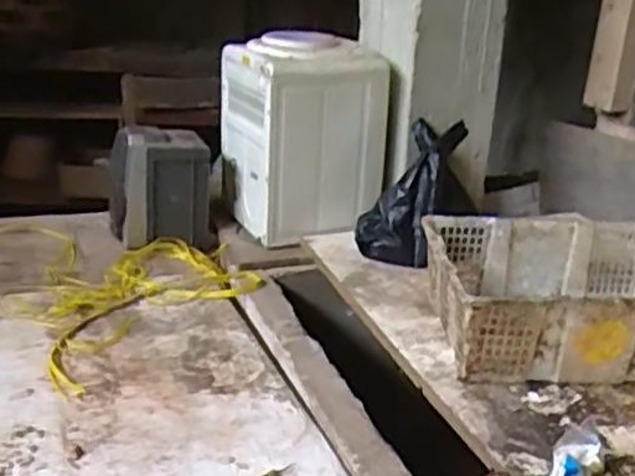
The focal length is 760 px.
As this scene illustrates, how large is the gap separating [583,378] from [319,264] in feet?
2.032

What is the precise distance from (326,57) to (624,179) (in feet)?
2.735

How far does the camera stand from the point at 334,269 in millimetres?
1617

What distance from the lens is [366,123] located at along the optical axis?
1.720 metres

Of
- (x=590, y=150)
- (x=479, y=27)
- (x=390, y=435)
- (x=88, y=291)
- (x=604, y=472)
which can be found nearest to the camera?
(x=604, y=472)

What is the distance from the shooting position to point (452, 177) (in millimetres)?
1857

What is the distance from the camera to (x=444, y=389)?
1.212 meters

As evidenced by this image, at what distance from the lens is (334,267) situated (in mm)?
1624

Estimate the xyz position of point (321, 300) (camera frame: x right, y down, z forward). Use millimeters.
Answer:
(10, 139, 1683)

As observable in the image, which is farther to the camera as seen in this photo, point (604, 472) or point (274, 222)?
point (274, 222)

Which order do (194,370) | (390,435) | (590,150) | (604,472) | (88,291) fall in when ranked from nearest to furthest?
(604,472)
(390,435)
(194,370)
(88,291)
(590,150)

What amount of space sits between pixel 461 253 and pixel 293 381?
0.439m

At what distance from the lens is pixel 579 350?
3.988 ft

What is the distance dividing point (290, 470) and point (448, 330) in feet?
1.330

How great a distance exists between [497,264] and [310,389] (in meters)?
0.473

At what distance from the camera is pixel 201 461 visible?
1.068 metres

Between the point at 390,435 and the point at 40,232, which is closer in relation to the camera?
the point at 390,435

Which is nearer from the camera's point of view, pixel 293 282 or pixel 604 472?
pixel 604 472

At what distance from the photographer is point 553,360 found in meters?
1.220

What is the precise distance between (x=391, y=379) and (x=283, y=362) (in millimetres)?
196

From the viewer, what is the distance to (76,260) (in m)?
1.649

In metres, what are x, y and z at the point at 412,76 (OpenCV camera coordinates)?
(0.216, -0.369, 1.734)

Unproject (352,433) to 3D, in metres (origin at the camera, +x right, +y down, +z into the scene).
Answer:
(0.053, 0.293, 1.133)
